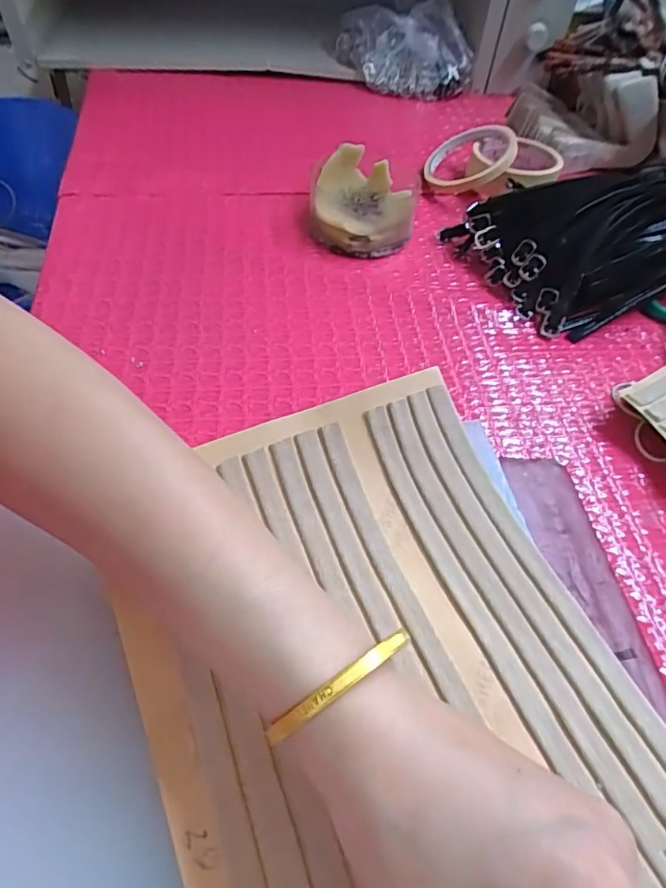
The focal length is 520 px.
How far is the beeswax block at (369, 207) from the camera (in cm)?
46.4
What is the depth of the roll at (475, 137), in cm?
51.7
